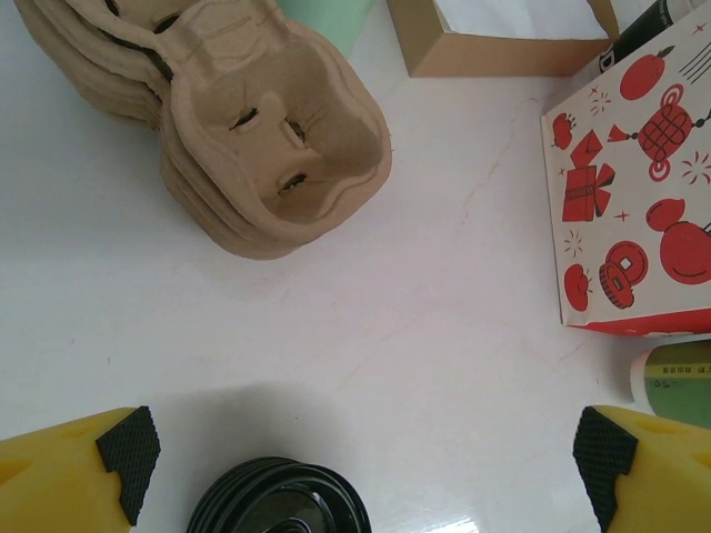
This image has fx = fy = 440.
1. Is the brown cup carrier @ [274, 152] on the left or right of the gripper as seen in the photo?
Measured against the claw, the brown cup carrier @ [274, 152] lies left.
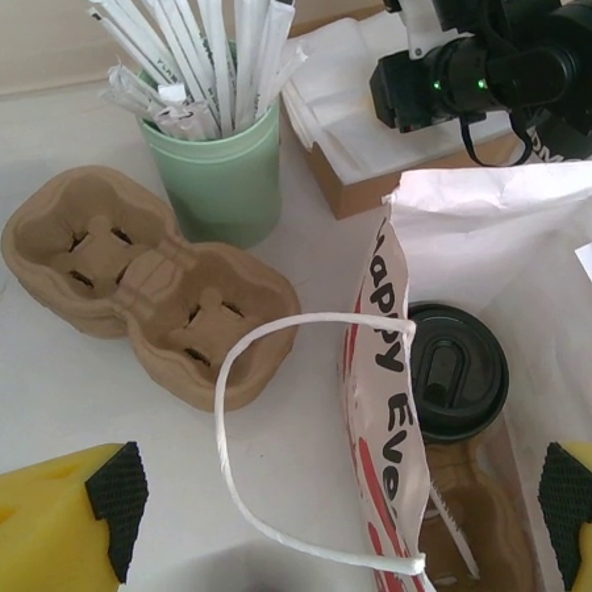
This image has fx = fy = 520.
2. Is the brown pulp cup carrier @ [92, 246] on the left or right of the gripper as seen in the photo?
Measured against the claw, the brown pulp cup carrier @ [92, 246] lies left.
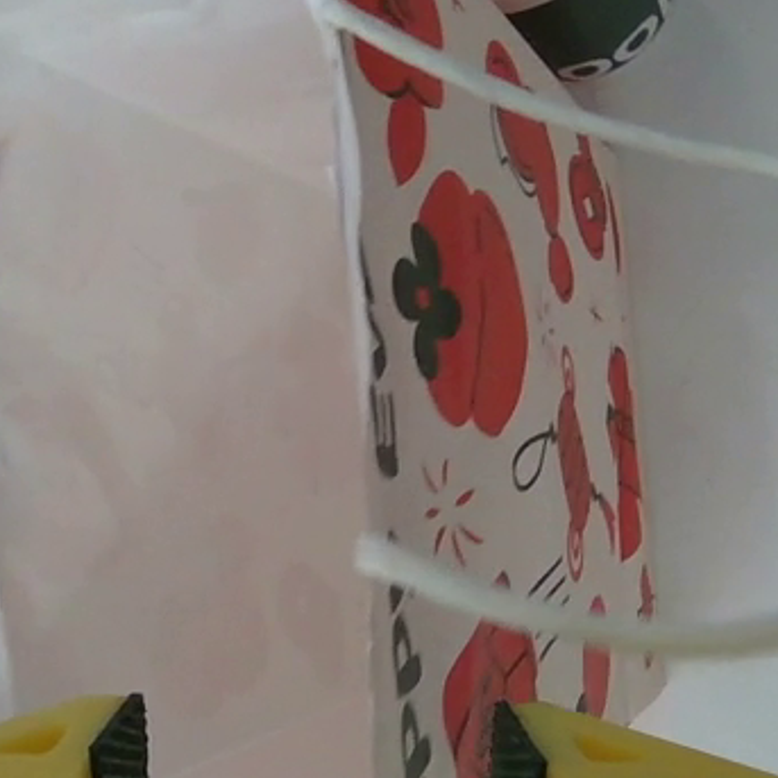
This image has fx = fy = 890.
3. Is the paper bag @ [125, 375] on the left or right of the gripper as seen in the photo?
Measured against the claw, the paper bag @ [125, 375] lies left.
